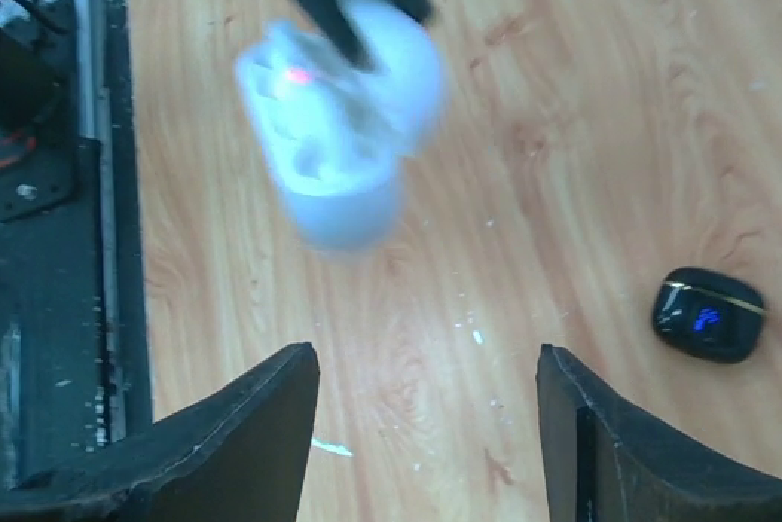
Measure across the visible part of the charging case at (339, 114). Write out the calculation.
Actual size ~ 4.1 cm
Edge pixels: (278, 192), (414, 21)
Apparent size = sqrt((414 - 278)**2 + (192 - 21)**2) = 218 px
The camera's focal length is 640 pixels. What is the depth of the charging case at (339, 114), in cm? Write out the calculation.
Distance from the camera = focal length * actual size / apparent size = 640 * 4.1 / 218 = 12.0 cm
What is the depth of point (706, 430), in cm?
32.1
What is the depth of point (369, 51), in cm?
11.8
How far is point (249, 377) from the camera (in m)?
0.120
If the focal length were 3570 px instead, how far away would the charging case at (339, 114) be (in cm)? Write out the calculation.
Distance from the camera = focal length * actual size / apparent size = 3570 * 4.1 / 218 = 67.1 cm
